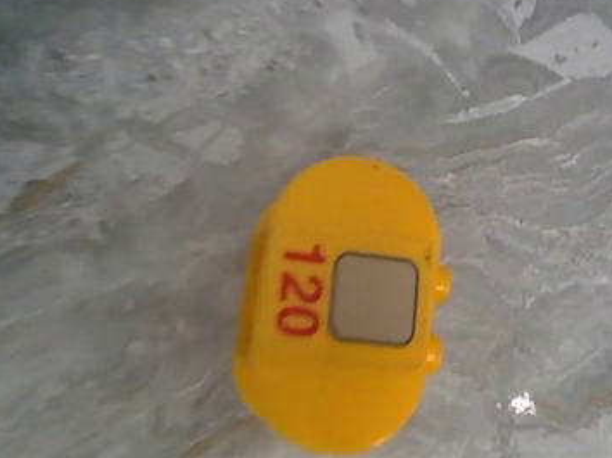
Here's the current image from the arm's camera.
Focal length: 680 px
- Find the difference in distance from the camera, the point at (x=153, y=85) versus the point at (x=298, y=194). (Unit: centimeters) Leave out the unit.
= 2.8
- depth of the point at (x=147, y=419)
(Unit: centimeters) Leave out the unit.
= 16.0
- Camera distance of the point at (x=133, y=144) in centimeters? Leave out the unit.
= 16.9
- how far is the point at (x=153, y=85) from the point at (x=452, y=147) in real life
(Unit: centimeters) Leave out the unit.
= 8.1
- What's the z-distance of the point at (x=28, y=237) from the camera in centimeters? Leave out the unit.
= 16.1
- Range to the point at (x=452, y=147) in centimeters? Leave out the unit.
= 18.6
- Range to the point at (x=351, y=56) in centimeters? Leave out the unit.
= 18.4
